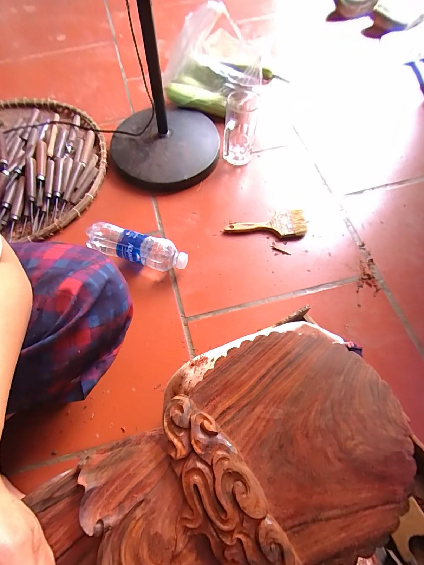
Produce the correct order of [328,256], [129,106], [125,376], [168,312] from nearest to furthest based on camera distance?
1. [125,376]
2. [168,312]
3. [328,256]
4. [129,106]

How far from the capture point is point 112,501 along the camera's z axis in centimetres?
19.7

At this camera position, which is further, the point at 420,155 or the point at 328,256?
the point at 420,155

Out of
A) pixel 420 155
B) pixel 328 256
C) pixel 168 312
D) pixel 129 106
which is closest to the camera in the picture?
pixel 168 312

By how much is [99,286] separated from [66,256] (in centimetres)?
6.4

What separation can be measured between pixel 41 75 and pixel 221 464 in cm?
129.4

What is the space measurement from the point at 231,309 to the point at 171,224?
0.25m

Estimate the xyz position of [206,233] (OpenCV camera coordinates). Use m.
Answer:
(-0.015, -0.102, 0.618)

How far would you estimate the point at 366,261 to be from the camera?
0.59 m

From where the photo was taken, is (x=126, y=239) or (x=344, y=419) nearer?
(x=344, y=419)

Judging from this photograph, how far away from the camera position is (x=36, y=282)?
307 mm

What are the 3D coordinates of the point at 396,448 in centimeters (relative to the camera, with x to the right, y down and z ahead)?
(14.1, 12.9, 19.4)

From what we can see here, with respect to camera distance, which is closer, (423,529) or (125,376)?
(423,529)

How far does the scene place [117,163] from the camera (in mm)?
695

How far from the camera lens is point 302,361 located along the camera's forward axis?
0.756 feet

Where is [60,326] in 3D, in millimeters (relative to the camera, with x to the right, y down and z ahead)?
(-174, 53, 294)

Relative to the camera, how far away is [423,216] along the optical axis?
64.6 cm

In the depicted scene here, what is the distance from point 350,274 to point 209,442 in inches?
19.26

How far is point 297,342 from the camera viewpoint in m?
0.24

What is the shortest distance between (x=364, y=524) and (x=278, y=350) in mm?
138

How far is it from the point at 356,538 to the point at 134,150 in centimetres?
78.4

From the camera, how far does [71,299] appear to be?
29.5 cm

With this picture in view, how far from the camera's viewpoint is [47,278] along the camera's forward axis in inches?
12.04
